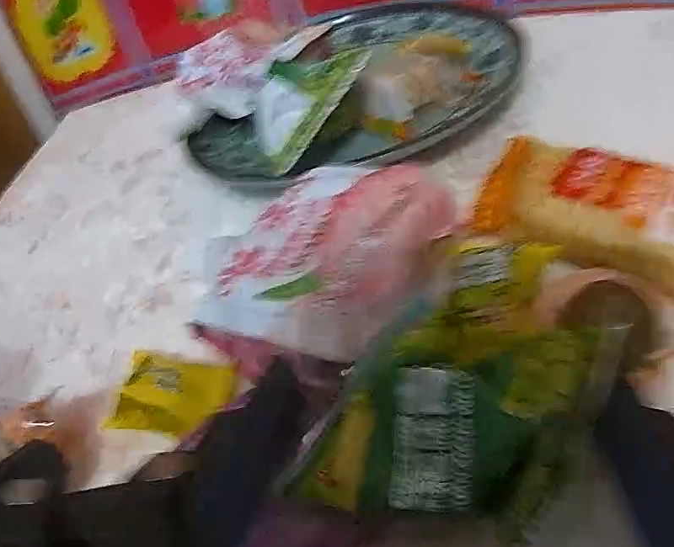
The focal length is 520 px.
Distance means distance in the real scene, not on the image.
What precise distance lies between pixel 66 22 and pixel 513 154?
414 millimetres

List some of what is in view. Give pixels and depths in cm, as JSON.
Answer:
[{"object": "green packet", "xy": [438, 438], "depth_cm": 9.5}]

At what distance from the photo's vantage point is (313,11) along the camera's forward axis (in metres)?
0.330

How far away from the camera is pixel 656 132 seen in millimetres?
170

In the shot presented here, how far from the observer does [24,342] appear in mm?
218

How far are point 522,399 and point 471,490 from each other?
0.021 metres

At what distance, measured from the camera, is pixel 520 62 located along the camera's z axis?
19.8 centimetres

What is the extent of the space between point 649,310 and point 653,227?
0.078 ft

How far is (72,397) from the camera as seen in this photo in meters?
0.183

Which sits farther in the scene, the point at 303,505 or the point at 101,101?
the point at 101,101

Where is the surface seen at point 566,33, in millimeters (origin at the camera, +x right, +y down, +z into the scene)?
(123, -133, 244)

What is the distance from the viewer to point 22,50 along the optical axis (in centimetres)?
41.3

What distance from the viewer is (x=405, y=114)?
0.199 m

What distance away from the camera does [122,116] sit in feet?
1.192

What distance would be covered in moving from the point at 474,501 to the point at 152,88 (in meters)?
0.390

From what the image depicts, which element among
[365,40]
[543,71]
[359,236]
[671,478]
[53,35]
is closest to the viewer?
[671,478]

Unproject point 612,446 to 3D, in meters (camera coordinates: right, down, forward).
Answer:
(0.053, 0.036, 0.088)

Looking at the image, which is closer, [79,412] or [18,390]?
[79,412]
